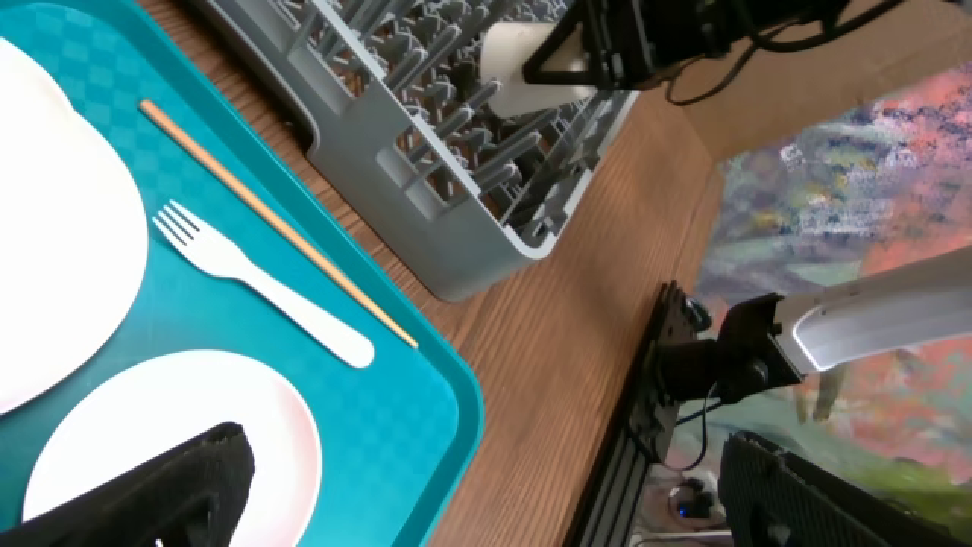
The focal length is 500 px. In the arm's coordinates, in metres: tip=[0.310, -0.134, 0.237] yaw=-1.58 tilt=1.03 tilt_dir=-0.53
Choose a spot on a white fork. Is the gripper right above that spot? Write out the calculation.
White fork: pixel (204, 245)
Going straight down, the gripper lands at: (200, 459)
Offset right in the picture: about -0.023 m
Offset up in the picture: about 0.123 m
Picture right, in the arm's axes = (cos(yaw), sin(yaw)) = (cos(-1.58), sin(-1.58)) = (-0.009, -1.000)
Picture up, in the arm's axes = (-sin(yaw), cos(yaw)) = (1.000, -0.009)
Move = offset right * picture right + offset up * picture up = -0.023 * (-0.009, -1.000) + 0.123 * (1.000, -0.009) = (0.123, 0.022) m
New position = tip + move = (0.310, -0.134) + (0.123, 0.022) = (0.433, -0.112) m
Length of the move = sqrt(0.123^2 + 0.022^2) = 0.125 m
Lined up (within 0.02 m)? 0.125 >= 0.02, so no
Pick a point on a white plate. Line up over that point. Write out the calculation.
White plate: pixel (190, 389)
Going straight down, the gripper lands at: (200, 459)
Offset right in the picture: about -0.018 m
Offset up in the picture: about 0.033 m
Picture right, in the arm's axes = (cos(yaw), sin(yaw)) = (cos(-1.58), sin(-1.58)) = (-0.009, -1.000)
Picture up, in the arm's axes = (-sin(yaw), cos(yaw)) = (1.000, -0.009)
Move = offset right * picture right + offset up * picture up = -0.018 * (-0.009, -1.000) + 0.033 * (1.000, -0.009) = (0.033, 0.018) m
New position = tip + move = (0.310, -0.134) + (0.033, 0.018) = (0.343, -0.116) m
Length of the move = sqrt(0.033^2 + 0.018^2) = 0.038 m
Already lined up (within 0.02 m)? 0.038 >= 0.02, so no
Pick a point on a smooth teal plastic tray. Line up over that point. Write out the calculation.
Smooth teal plastic tray: pixel (397, 411)
Going straight down, the gripper lands at: (200, 459)
Offset right in the picture: about 0.124 m
Offset up in the picture: about 0.037 m
Picture right, in the arm's axes = (cos(yaw), sin(yaw)) = (cos(-1.58), sin(-1.58)) = (-0.009, -1.000)
Picture up, in the arm's axes = (-sin(yaw), cos(yaw)) = (1.000, -0.009)
Move = offset right * picture right + offset up * picture up = 0.124 * (-0.009, -1.000) + 0.037 * (1.000, -0.009) = (0.036, -0.124) m
New position = tip + move = (0.310, -0.134) + (0.036, -0.124) = (0.346, -0.258) m
Length of the move = sqrt(0.036^2 + (-0.124)^2) = 0.129 m
Already lined up (within 0.02 m)? 0.129 >= 0.02, so no
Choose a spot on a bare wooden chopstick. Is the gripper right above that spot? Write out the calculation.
Bare wooden chopstick: pixel (146, 105)
Going straight down, the gripper lands at: (200, 459)
Offset right in the picture: about -0.072 m
Offset up in the picture: about 0.202 m
Picture right, in the arm's axes = (cos(yaw), sin(yaw)) = (cos(-1.58), sin(-1.58)) = (-0.009, -1.000)
Picture up, in the arm's axes = (-sin(yaw), cos(yaw)) = (1.000, -0.009)
Move = offset right * picture right + offset up * picture up = -0.072 * (-0.009, -1.000) + 0.202 * (1.000, -0.009) = (0.203, 0.070) m
New position = tip + move = (0.310, -0.134) + (0.203, 0.070) = (0.513, -0.064) m
Length of the move = sqrt(0.203^2 + 0.070^2) = 0.215 m
Lined up (within 0.02 m)? 0.215 >= 0.02, so no
